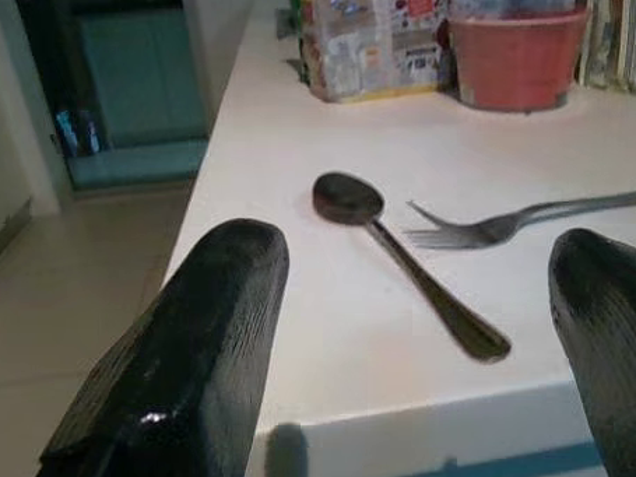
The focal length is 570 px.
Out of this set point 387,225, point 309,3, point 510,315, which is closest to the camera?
point 510,315

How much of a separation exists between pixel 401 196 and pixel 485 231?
0.231ft

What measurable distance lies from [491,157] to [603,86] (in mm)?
223

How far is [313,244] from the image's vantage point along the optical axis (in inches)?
12.46

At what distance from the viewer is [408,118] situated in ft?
1.678

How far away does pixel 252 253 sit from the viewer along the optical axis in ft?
0.289

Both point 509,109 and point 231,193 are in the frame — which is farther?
point 509,109

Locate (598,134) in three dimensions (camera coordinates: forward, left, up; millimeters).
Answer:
(426, -223, 82)

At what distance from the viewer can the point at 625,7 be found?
18.97 inches

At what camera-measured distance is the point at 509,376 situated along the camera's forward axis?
0.211 metres

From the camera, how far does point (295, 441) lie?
0.210 meters

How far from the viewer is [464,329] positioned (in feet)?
0.777

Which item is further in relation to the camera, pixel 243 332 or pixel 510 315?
pixel 510 315

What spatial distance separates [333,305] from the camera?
26.5 centimetres

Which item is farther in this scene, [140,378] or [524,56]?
[524,56]

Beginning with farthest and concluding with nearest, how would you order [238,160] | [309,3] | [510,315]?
[309,3], [238,160], [510,315]

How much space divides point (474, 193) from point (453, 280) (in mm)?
101

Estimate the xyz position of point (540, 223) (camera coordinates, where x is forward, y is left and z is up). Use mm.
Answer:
(307, -124, 8)

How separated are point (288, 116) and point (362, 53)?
0.100 m

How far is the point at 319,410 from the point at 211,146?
329 mm

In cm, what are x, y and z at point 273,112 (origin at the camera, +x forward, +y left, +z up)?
(56.9, 4.5, 12.7)

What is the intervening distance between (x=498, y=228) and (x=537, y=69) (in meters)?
0.235

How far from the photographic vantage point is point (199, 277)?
0.080 meters
